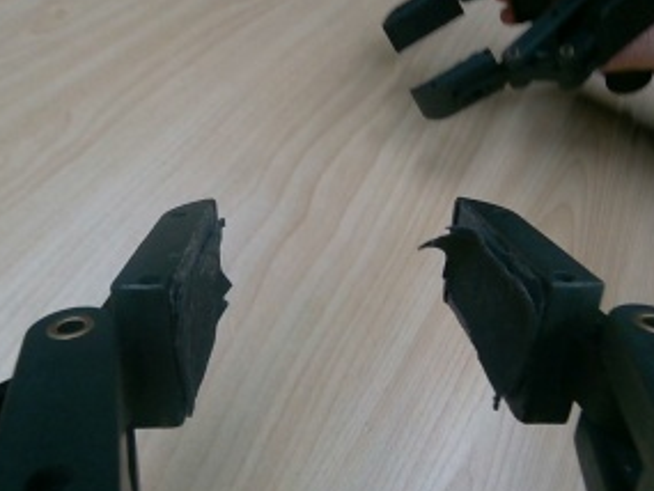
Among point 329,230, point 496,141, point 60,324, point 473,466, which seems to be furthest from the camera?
point 496,141

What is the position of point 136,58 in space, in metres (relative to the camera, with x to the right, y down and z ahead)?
(-0.106, -0.104, 0.272)

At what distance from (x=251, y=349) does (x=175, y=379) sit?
0.377ft

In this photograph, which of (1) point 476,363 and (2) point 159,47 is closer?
(1) point 476,363

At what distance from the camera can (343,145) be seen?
267mm

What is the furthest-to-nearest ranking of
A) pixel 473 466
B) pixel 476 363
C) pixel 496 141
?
pixel 496 141 → pixel 476 363 → pixel 473 466

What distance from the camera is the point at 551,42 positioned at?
0.732ft

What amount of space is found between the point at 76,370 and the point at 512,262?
7.1 cm

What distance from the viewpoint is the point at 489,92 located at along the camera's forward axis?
0.245 m

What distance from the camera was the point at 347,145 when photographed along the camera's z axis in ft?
0.877

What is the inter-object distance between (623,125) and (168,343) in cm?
35.1

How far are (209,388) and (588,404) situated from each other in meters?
0.135

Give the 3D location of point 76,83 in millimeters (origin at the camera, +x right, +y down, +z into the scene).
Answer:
(-130, -84, 252)

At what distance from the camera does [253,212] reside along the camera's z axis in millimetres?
230

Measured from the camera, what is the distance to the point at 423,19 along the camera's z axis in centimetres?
27.6

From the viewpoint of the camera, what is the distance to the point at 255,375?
187mm

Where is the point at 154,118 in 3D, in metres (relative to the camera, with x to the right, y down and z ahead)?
(-0.088, -0.065, 0.249)

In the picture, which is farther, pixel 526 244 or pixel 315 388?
pixel 315 388

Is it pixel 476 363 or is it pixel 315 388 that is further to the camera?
pixel 476 363

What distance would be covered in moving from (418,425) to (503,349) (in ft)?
0.371

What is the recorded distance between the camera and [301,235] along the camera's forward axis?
0.228 meters

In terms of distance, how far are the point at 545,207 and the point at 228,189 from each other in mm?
168

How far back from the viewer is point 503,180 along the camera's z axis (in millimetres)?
279
